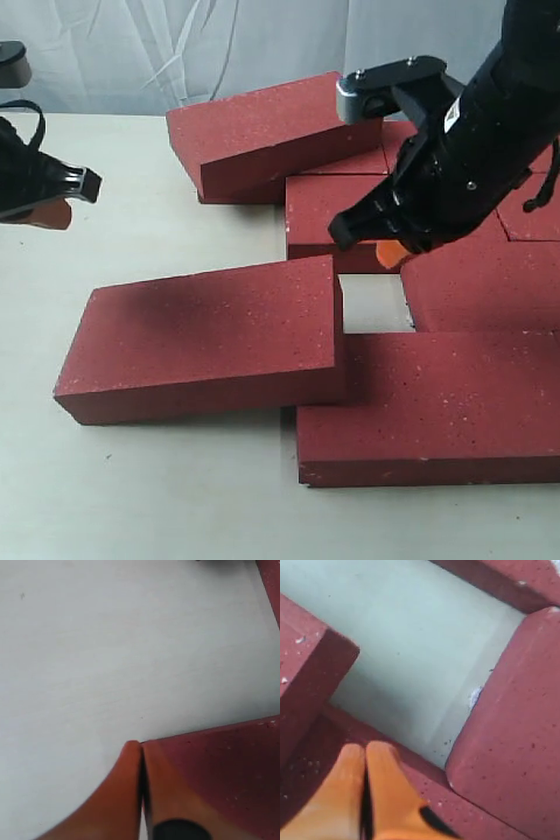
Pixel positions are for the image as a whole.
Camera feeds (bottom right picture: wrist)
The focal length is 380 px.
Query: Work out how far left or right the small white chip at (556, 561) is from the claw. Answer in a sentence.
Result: Lining my fingers up with the small white chip at (556, 561) takes a sideways move of 10.3 centimetres to the right.
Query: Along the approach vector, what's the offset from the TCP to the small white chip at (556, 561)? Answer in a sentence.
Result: Projected onto the approach axis, the distance from the fingertips to the small white chip at (556, 561) comes to 11.2 centimetres.
